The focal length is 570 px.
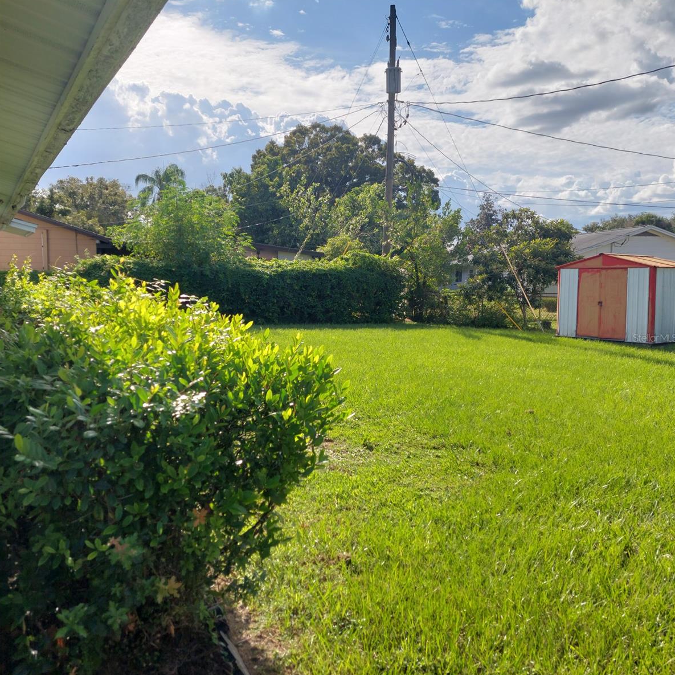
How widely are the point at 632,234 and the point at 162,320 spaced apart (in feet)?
93.9

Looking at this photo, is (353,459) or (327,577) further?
(353,459)

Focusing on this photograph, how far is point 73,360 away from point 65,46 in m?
1.35

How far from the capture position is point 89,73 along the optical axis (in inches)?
96.9

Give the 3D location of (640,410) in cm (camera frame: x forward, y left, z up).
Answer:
(675, -361, -88)

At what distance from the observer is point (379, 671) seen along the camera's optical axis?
242 centimetres

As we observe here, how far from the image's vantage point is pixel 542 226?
2206cm

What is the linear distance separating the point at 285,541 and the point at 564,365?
29.8 feet

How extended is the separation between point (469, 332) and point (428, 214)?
604 centimetres

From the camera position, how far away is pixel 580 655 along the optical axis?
250cm

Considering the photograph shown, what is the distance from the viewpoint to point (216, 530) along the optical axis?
206 centimetres

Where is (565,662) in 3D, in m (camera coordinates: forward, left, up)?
(2.46, -0.99, -1.41)

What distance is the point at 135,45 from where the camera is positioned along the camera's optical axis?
2161mm

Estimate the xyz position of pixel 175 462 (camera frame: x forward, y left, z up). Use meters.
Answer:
(2.03, 0.58, -0.45)

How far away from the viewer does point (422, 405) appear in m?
6.83

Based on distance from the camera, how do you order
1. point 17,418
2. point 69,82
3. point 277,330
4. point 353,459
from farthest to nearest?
1. point 277,330
2. point 353,459
3. point 69,82
4. point 17,418

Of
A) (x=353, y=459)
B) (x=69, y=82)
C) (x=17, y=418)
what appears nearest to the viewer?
(x=17, y=418)

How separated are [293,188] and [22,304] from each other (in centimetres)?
4147

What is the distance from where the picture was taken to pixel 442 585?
299 cm

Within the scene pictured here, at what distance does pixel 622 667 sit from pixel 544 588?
565 millimetres

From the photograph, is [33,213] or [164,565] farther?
[33,213]

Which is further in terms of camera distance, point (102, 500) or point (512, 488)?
point (512, 488)

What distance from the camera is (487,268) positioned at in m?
19.9
